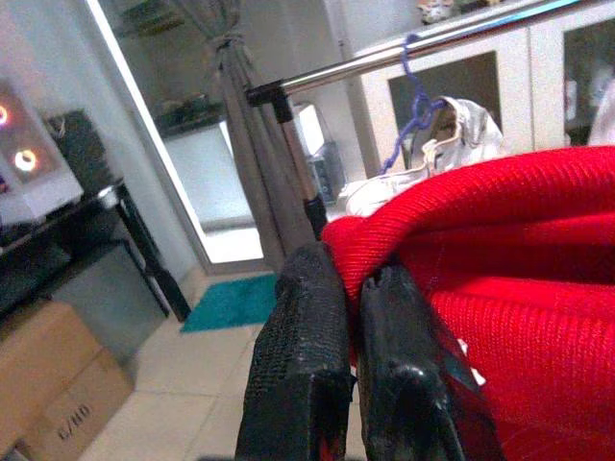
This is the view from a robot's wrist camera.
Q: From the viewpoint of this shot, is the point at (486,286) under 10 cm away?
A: yes
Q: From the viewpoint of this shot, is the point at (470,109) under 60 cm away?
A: yes
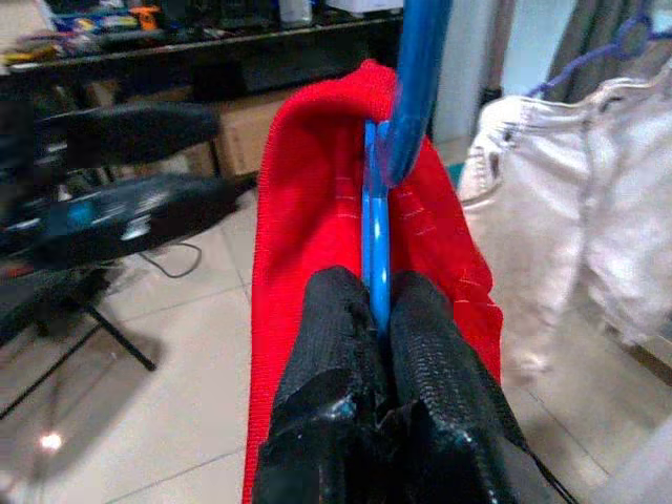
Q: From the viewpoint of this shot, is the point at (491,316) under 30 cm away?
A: yes
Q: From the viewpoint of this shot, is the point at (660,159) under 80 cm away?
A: yes
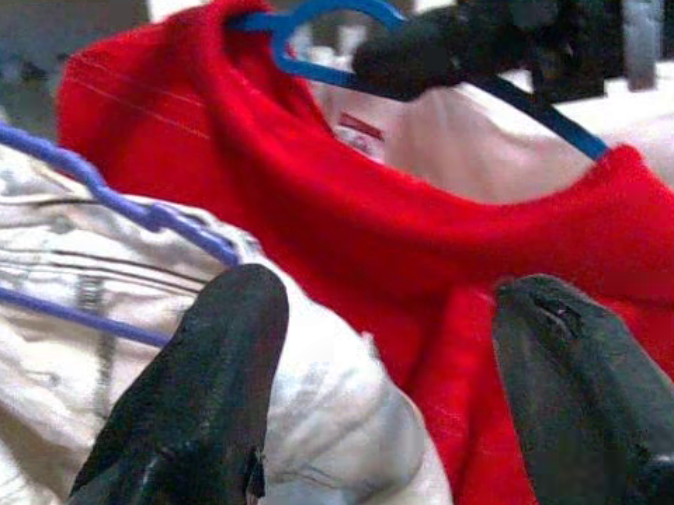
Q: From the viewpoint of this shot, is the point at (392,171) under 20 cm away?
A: no
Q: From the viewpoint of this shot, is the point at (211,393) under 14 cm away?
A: yes
